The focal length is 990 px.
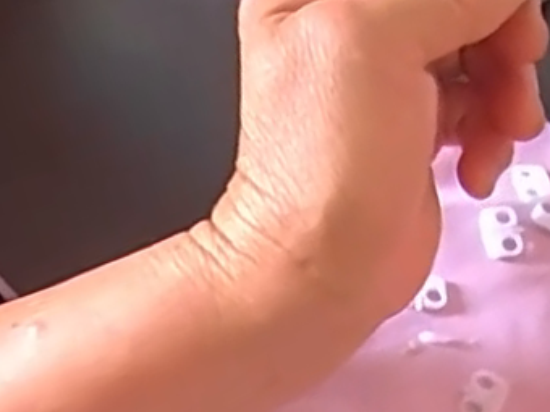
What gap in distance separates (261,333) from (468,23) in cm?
9.6

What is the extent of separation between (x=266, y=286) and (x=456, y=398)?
9.0 cm

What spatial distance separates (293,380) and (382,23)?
0.093 metres

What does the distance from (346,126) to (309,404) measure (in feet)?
0.325

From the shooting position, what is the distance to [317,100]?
235mm

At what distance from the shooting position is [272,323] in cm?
24.2

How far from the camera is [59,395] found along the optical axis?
24.4cm

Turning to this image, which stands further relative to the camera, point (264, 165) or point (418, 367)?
point (418, 367)

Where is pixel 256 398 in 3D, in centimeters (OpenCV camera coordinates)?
(-0.5, 4.9, 25.4)

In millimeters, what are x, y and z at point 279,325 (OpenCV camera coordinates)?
(1, 29, 243)

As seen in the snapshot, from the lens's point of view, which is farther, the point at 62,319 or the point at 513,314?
the point at 513,314

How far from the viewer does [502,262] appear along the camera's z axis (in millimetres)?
325

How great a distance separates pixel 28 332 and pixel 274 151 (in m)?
0.078

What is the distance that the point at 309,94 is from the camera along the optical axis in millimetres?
236

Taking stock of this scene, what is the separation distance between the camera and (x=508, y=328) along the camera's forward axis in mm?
313

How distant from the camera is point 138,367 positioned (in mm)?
244

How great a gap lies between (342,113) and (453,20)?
1.73 inches

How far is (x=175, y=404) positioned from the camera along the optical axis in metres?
0.249

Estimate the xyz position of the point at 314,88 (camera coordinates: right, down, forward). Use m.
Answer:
(0.010, -0.028, 0.236)

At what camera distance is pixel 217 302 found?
0.791 feet

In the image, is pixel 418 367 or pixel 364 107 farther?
pixel 418 367
